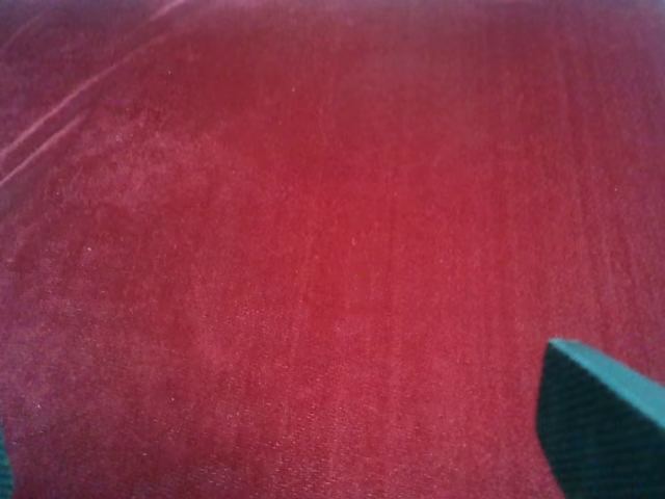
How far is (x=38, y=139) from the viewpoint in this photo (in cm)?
49.0

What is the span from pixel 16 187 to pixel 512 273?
35.6 centimetres

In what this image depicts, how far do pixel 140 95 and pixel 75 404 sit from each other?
0.871 feet

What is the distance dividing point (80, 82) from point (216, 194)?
17.0cm

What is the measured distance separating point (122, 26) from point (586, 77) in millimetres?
407

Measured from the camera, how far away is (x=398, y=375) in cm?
38.5

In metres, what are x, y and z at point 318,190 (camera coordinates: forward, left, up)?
(0.468, 0.015, 0.053)

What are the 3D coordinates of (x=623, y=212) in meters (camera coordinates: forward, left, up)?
(0.462, -0.205, 0.036)

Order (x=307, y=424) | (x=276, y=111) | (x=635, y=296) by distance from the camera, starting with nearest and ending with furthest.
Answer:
(x=307, y=424) < (x=635, y=296) < (x=276, y=111)

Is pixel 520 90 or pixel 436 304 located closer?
pixel 436 304

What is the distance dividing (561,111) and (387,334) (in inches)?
10.06

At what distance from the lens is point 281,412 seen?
369mm

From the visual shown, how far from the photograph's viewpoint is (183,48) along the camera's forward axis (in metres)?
0.556

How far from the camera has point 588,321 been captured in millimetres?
410

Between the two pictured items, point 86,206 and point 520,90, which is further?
point 520,90

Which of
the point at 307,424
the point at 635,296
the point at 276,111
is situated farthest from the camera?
the point at 276,111

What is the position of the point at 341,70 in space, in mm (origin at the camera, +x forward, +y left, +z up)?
(546, -2, 164)

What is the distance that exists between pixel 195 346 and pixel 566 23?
1.477ft

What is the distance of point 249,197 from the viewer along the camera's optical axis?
18.23 inches

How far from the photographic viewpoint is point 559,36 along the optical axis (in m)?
0.580

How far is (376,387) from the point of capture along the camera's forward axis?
1.247 feet

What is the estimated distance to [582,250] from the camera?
44.2 cm

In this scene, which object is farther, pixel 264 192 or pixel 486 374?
pixel 264 192
